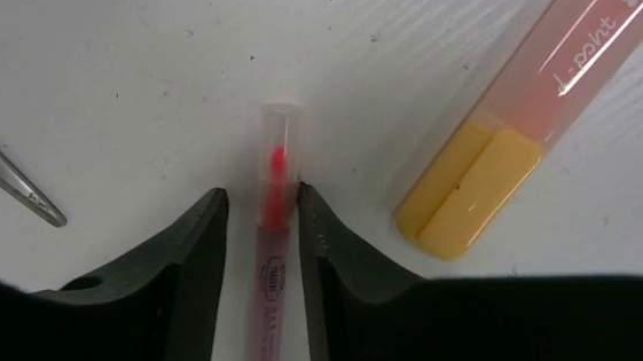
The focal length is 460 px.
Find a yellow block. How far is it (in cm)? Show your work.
Pixel: (484, 165)
Endpoints: (419, 245), (510, 131)
Span in pixels = sqrt((510 - 419)^2 + (245 - 131)^2) = 146 px
Real span: about 4.2 cm
Depth = focal length * real span / span in pixels = 460 * 4.2 / 146 = 13.2 cm
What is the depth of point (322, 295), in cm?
7.1
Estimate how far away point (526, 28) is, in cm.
12.4
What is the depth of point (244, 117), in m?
0.143
